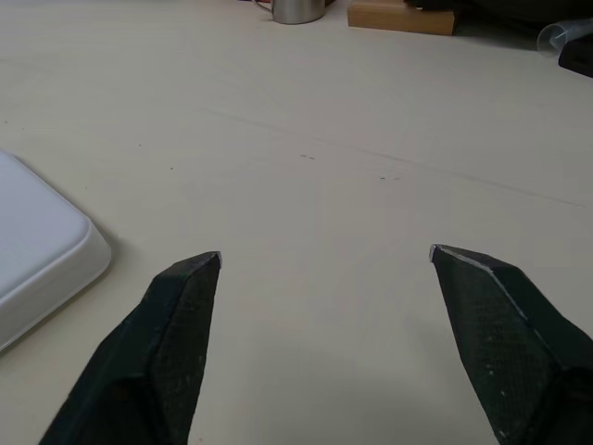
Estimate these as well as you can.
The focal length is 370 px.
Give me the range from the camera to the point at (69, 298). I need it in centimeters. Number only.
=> 18
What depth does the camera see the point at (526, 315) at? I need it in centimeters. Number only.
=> 6
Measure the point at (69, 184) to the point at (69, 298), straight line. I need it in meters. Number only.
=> 0.10
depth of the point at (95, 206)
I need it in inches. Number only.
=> 9
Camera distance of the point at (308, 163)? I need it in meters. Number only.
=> 0.25
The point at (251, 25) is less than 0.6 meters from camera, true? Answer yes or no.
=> yes
